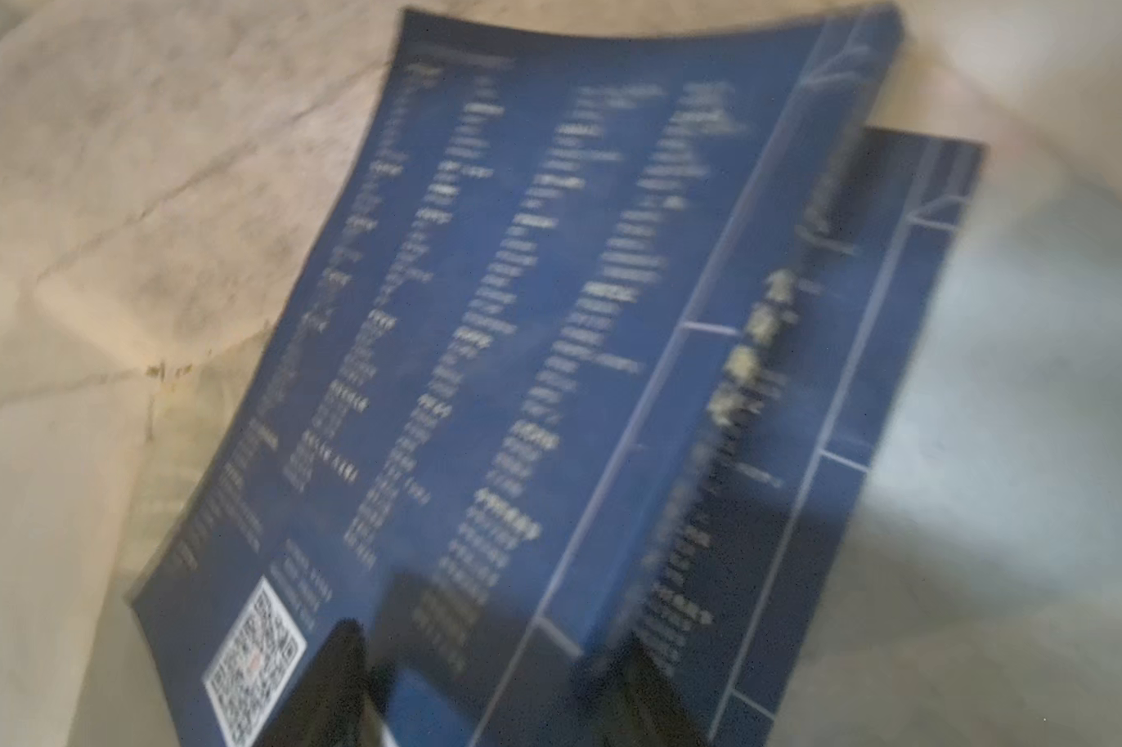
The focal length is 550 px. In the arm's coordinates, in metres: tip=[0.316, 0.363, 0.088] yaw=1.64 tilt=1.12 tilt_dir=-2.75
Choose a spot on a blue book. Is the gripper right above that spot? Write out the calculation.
Blue book: pixel (464, 458)
Where the gripper would land: (483, 630)
Error right in the picture: about 0.000 m
Error up in the picture: about 0.026 m
Picture right, in the arm's axes = (cos(yaw), sin(yaw)) = (cos(1.64), sin(1.64)) = (-0.069, 0.998)
Picture up, in the arm's axes = (-sin(yaw), cos(yaw)) = (-0.998, -0.069)
Move = error right * picture right + error up * picture up = 0.000 * (-0.069, 0.998) + 0.026 * (-0.998, -0.069) = (-0.026, -0.002) m
Goal = tip + move = (0.316, 0.363) + (-0.026, -0.002) = (0.290, 0.361) m
Distance to move = sqrt((-0.026)^2 + (-0.002)^2) = 0.026 m
Lined up (within 0.02 m)? 0.026 >= 0.02, so no
